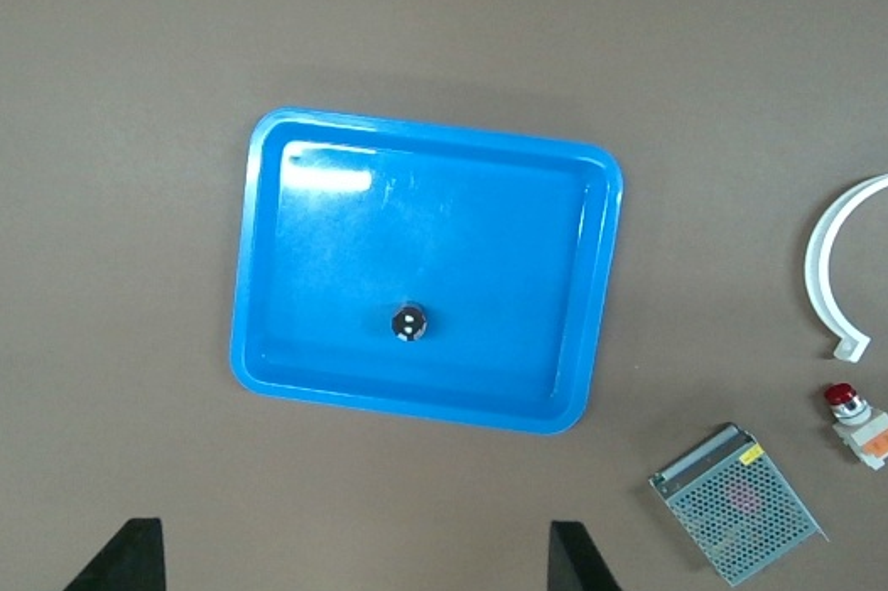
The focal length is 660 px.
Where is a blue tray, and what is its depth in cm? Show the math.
Position in the image: (375, 216)
Opposite edges: (240, 245), (603, 294)
Apparent size = √((603 - 240)² + (294 - 245)²) = 366 px
Real size ≈ 33.2 cm
Depth = focal length · real size / apparent size = 660 · 33.2 / 366 = 59.9 cm
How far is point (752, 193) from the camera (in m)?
0.597
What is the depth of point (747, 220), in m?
0.600
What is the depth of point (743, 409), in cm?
62.6
